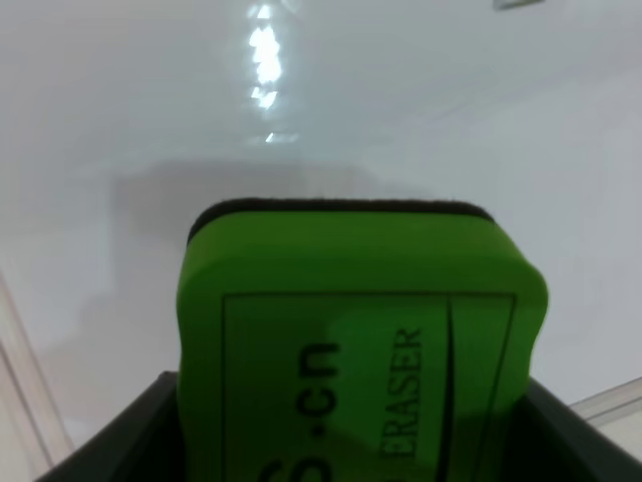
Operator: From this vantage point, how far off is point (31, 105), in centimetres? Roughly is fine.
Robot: It's about 23 centimetres away.
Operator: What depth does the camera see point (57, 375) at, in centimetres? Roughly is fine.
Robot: Somewhere near 26 centimetres.
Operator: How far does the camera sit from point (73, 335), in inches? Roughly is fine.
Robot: Roughly 10 inches from the viewpoint.
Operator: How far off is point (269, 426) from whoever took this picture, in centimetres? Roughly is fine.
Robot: About 9 centimetres.
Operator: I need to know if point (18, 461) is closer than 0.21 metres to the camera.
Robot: no
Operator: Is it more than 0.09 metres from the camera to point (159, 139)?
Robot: yes
